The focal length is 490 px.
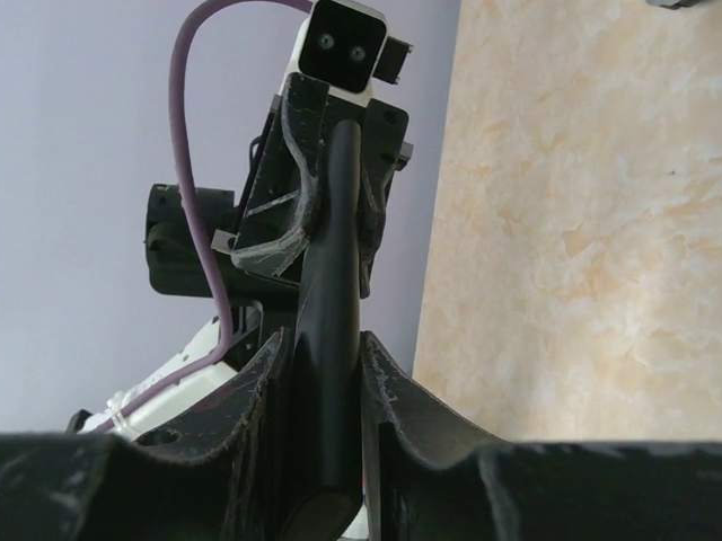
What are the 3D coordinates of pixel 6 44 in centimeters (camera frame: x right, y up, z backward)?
(-47.8, 30.5, -63.0)

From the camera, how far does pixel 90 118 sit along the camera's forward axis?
0.671m

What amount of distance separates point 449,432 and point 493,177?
22.45 inches

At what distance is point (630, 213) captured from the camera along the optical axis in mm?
403

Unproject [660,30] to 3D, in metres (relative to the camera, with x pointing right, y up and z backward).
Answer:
(0.234, 0.188, -0.390)

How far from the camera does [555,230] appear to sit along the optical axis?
48.9 centimetres

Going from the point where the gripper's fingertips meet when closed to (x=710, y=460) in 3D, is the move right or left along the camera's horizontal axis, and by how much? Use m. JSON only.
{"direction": "right", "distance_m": 0.035}

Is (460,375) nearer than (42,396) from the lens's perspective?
Yes

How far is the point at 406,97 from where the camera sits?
0.793 m

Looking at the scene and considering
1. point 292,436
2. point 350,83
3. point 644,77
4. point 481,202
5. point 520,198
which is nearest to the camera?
point 292,436

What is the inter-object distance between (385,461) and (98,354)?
0.747 metres

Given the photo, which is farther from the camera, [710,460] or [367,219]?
[367,219]

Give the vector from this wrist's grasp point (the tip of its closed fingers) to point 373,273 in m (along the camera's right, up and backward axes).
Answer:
(0.032, 0.017, -0.665)

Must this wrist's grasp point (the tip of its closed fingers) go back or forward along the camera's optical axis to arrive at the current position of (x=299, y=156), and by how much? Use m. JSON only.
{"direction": "forward", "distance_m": 0.041}

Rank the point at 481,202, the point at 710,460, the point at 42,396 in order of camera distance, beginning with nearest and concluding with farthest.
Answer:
the point at 710,460 → the point at 481,202 → the point at 42,396

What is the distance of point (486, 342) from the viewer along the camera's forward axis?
0.589 meters

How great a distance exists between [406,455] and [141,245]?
0.727m

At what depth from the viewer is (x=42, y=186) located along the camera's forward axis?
662 millimetres

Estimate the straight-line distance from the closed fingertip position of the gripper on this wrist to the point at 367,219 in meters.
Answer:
0.041

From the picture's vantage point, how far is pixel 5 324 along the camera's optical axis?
666 mm

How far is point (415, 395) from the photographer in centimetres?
9.5

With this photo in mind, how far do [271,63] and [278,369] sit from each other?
28.15 inches

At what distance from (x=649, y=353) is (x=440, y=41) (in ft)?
2.001

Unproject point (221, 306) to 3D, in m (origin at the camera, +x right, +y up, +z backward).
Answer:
(-0.089, -0.023, -0.309)

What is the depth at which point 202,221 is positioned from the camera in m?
0.287

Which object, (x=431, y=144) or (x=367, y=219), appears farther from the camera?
(x=431, y=144)

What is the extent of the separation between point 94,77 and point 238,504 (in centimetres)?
76.5
